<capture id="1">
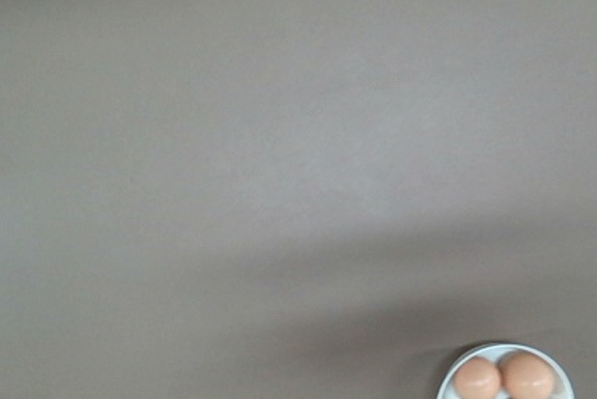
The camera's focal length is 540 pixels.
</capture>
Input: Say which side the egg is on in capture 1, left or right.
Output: right
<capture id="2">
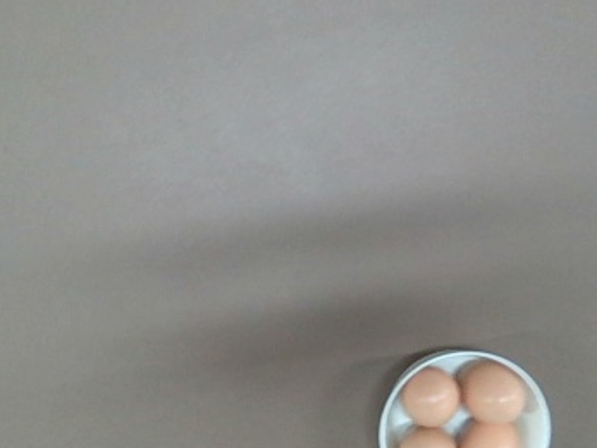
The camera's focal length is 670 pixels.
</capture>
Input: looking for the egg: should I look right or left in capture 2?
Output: right
